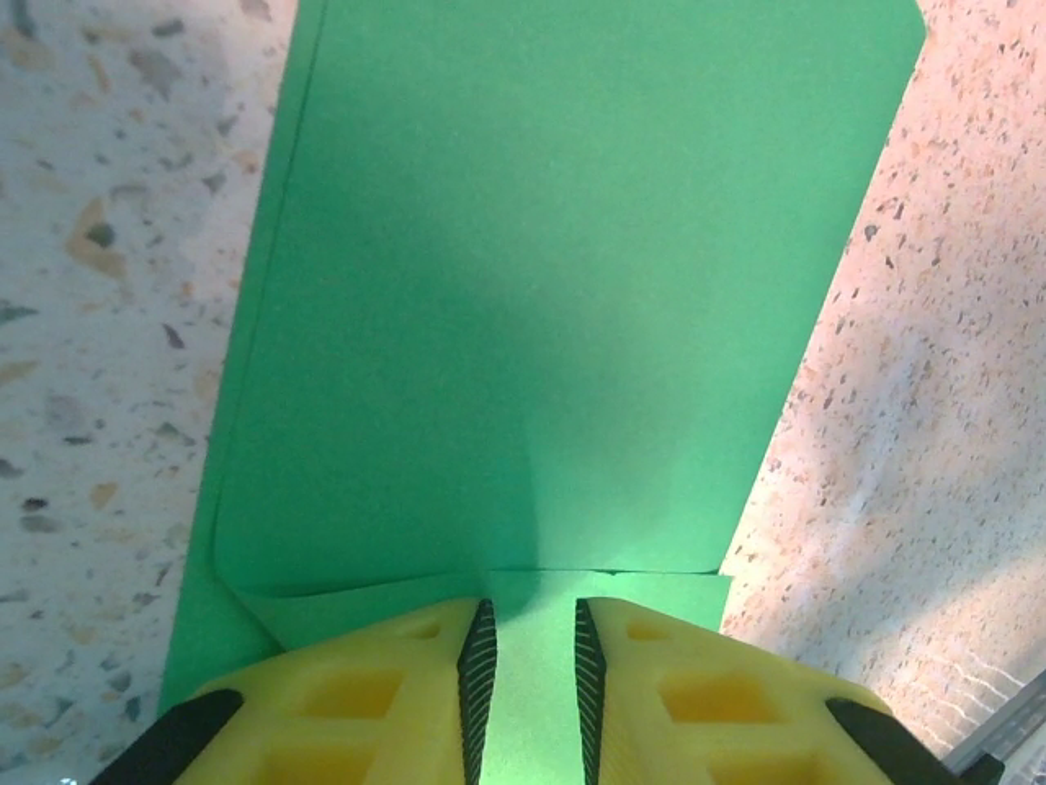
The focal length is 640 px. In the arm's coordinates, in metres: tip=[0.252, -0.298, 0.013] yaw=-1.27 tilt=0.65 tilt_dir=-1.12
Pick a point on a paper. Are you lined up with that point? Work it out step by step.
Paper: at (556, 295)
Spot straight below the gripper: (511, 606)
Gap right in the image ≈ 0.007 m
Gap up in the image ≈ 0.047 m
Image right, in the arm's axes = (cos(yaw), sin(yaw)) = (cos(-1.27), sin(-1.27)) = (0.296, -0.955)
Image up, in the arm's axes = (-sin(yaw), cos(yaw)) = (0.955, 0.296)
Move = gap right * image right + gap up * image up = 0.007 * (0.296, -0.955) + 0.047 * (0.955, 0.296) = (0.047, 0.007) m
Goal = tip + move = (0.252, -0.298) + (0.047, 0.007) = (0.299, -0.291) m
Distance to move = sqrt(0.047^2 + 0.007^2) = 0.048 m
Lined up (within 0.02 m)? 0.048 >= 0.02, so no
